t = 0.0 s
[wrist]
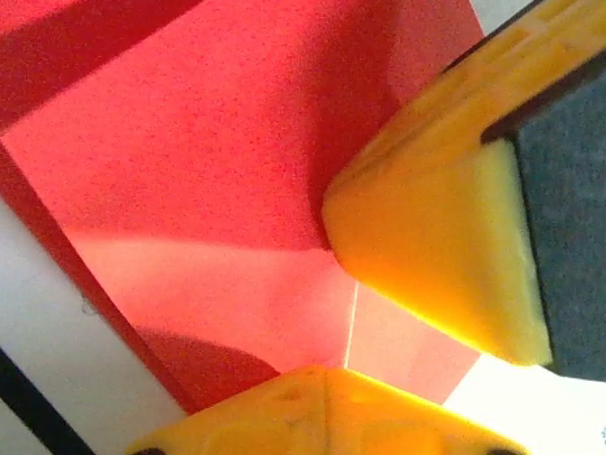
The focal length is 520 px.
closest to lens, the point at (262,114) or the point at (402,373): the point at (262,114)
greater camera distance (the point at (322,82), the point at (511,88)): the point at (322,82)
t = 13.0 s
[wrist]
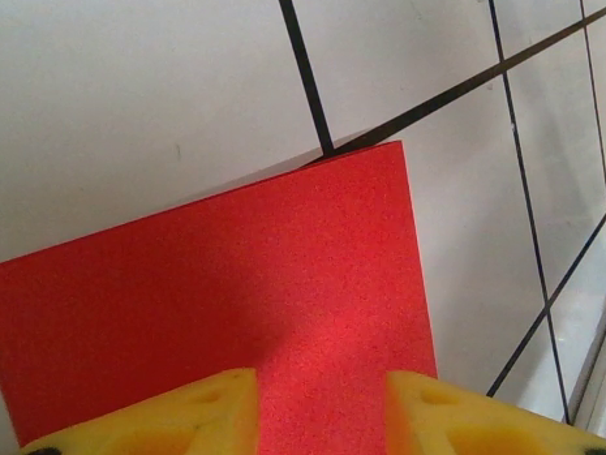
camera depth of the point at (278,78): 107 mm
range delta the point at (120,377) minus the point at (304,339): -28 mm
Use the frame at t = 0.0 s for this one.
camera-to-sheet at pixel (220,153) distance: 83 mm
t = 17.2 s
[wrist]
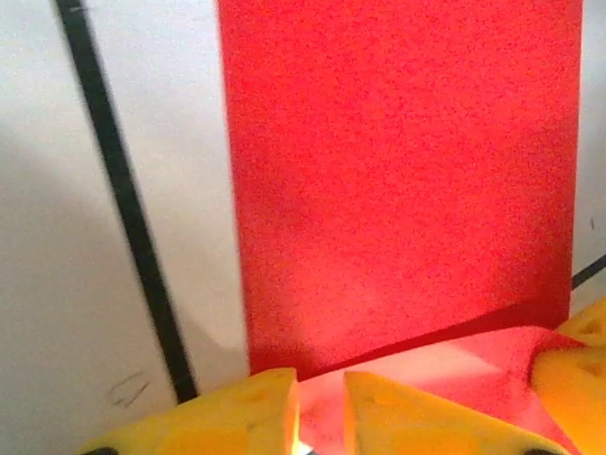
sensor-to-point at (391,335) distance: 110 mm
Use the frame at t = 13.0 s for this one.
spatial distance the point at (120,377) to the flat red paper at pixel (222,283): 24 mm
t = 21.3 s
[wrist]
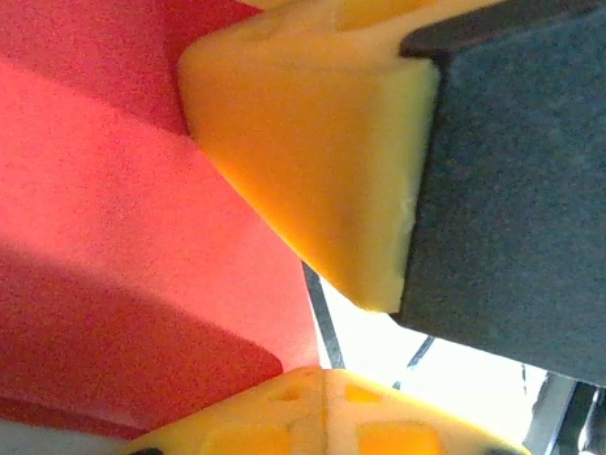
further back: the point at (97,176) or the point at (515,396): the point at (515,396)
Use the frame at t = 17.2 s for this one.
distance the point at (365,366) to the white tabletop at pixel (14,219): 70 mm
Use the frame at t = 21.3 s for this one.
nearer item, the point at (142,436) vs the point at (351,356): the point at (142,436)
